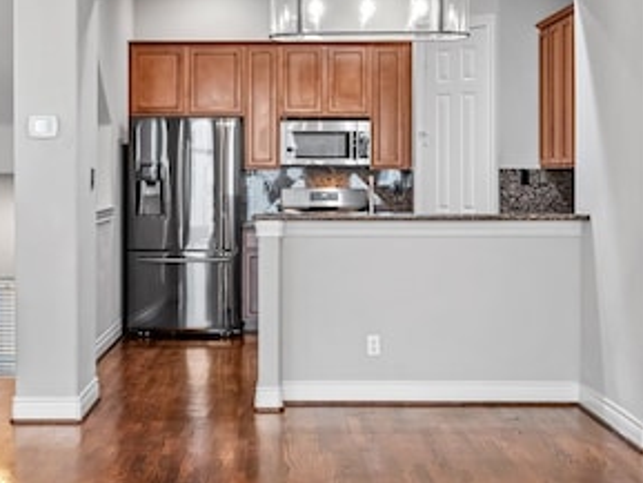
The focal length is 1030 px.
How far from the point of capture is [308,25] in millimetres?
3950

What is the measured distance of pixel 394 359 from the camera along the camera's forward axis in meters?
5.60

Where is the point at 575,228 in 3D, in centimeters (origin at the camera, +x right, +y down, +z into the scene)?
(133, -8, 553)

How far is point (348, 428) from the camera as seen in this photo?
16.6 feet

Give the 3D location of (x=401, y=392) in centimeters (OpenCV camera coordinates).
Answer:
(42, 80, 559)

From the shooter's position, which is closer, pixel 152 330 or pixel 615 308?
pixel 615 308

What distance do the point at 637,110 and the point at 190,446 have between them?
99.2 inches

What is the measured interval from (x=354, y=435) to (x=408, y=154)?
3.82 m

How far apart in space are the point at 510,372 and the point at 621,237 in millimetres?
1062

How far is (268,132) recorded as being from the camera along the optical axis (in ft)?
27.2

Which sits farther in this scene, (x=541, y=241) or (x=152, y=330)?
(x=152, y=330)

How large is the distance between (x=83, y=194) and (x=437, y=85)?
3640 millimetres

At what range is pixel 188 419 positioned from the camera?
204 inches

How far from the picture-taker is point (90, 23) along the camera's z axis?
5317mm

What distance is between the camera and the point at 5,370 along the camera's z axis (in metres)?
10.1

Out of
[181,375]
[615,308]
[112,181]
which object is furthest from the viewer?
[112,181]

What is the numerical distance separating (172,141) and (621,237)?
3.88 meters

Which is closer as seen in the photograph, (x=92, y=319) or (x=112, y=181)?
(x=92, y=319)

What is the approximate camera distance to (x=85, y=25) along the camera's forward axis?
524 cm

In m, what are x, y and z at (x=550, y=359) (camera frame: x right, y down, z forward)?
(1.21, 0.62, 5.62)

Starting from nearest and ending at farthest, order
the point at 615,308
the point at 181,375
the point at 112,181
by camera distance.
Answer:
the point at 615,308 → the point at 181,375 → the point at 112,181

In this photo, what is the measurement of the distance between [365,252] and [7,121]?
3.10m

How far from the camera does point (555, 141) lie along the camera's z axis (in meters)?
6.22
